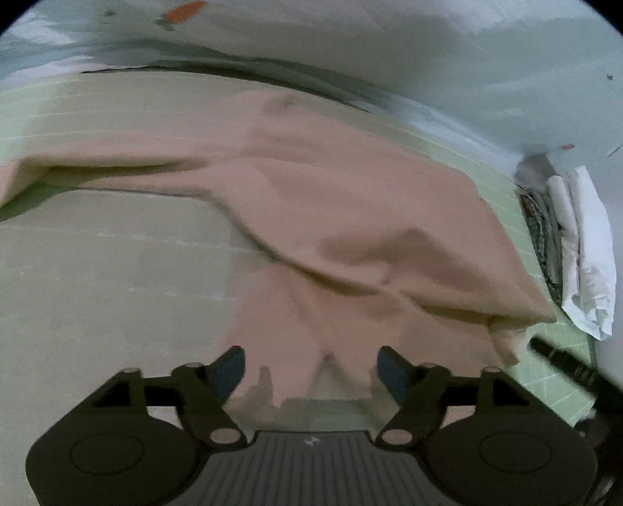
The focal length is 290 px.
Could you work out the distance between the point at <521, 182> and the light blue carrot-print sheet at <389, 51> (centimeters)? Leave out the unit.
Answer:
48.3
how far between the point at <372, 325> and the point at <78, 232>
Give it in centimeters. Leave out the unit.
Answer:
27.7
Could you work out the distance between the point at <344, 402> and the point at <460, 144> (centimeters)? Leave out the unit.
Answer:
53.8
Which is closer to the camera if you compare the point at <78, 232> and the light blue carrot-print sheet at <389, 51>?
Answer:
point at <78, 232>
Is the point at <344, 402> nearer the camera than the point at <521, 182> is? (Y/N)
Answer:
Y.
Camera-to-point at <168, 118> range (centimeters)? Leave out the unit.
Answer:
28.3
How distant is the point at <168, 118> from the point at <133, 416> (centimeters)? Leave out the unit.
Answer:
35.0
